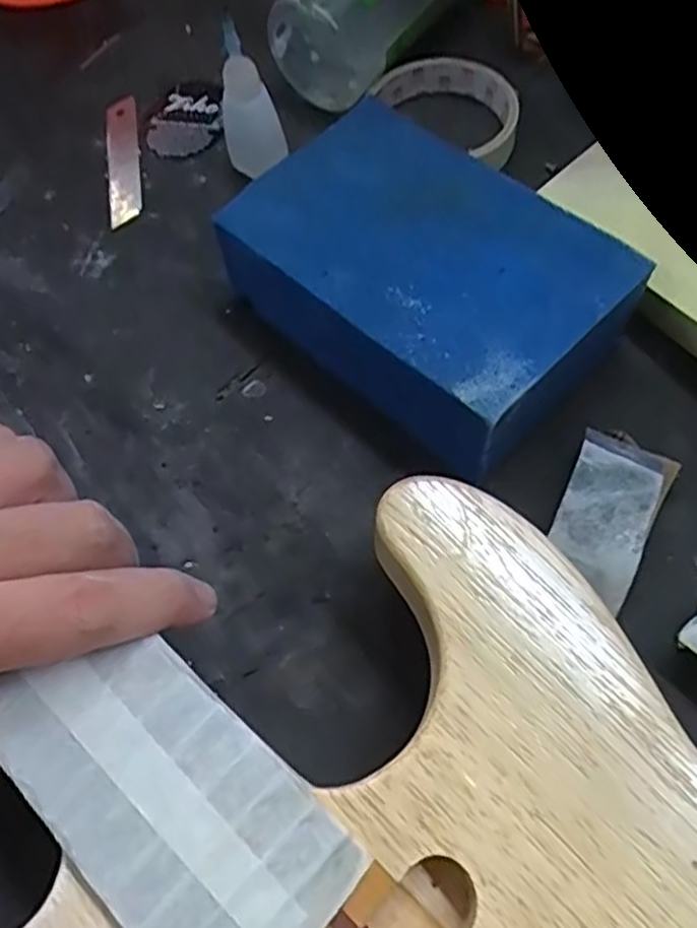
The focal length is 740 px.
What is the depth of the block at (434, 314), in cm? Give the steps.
Endpoints: (289, 155), (571, 384)
Real span ≈ 16.3 cm
Span in the image = sqrt((571 - 289)^2 + (384 - 155)^2) = 363 px
Depth = focal length * real span / span in the image = 740 * 16.3 / 363 = 33.2 cm
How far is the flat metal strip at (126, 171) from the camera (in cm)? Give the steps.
Endpoints: (120, 100), (126, 223)
Real span ≈ 7.0 cm
Span in the image = sqrt((126 - 120)^2 + (223 - 100)^2) = 123 px
Depth = focal length * real span / span in the image = 740 * 7.0 / 123 = 42.1 cm
